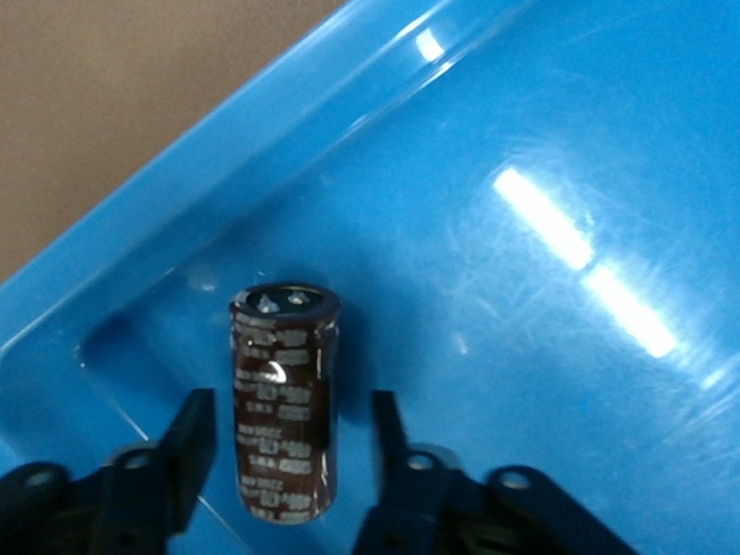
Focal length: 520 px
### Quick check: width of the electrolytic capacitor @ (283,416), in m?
0.026 m, roughly.

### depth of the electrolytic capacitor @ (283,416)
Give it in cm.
The camera is 13.3 cm from the electrolytic capacitor @ (283,416).

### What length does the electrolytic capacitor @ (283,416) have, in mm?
It measures roughly 66 mm.

